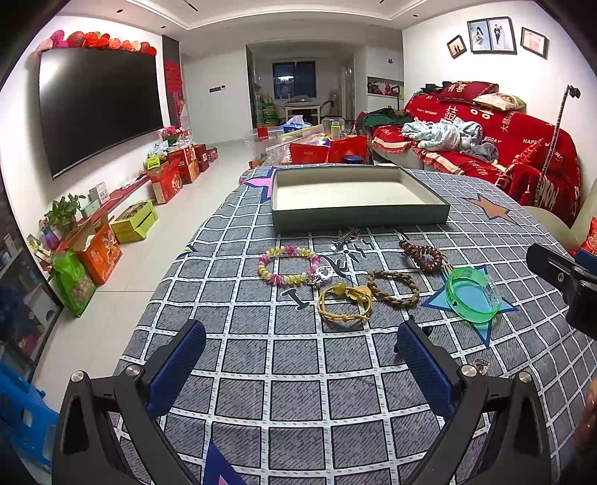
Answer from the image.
Depth of pixel <153, 159> minus depth of pixel <367, 357>? Give it in inches. Leave out the unit.
75.2
Pixel <387, 221> and pixel <484, 161>: which is further from the camera?
pixel <484, 161>
Is the camera closer to pixel <450, 111> than to pixel <402, 77>?
Yes.
For this image, determine the depth of pixel <161, 383>. Give it in inches. Leave out the unit.
2.4
Calculate the distance from pixel <450, 111> to pixel <161, 383>. Give it in inches. Leave out the unit.
107.0
How distant is pixel <402, 77> from pixel <367, 357>? Give it in inches. Leave out the unit.
214.5
